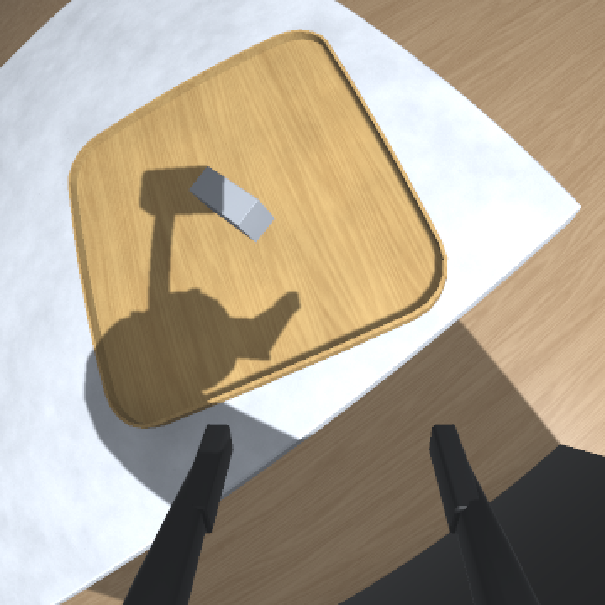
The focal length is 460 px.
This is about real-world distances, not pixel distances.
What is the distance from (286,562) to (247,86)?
3.662ft

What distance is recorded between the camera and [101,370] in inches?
13.91

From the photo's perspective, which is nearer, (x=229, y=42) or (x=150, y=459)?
(x=150, y=459)

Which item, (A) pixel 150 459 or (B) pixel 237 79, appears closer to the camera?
(A) pixel 150 459

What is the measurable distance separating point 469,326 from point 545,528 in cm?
56.9

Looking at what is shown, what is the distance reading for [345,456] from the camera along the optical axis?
3.631 ft

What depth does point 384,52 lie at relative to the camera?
14.36 inches

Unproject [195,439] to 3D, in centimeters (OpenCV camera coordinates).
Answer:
(-8.1, 10.3, 33.3)

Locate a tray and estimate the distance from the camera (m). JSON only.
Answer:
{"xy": [219, 286], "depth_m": 0.352}

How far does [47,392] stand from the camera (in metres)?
0.383

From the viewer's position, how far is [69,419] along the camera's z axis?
14.55 inches

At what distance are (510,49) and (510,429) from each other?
1153mm

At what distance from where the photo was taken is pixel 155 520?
32.8 cm

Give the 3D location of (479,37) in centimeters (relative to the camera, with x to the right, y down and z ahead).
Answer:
(56.6, -86.6, 126.1)

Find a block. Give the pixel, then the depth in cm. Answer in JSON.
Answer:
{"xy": [232, 204], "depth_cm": 32.2}

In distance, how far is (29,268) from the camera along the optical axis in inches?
16.63

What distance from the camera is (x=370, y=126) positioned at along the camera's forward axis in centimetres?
34.8

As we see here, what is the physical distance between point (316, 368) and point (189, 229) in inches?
6.17
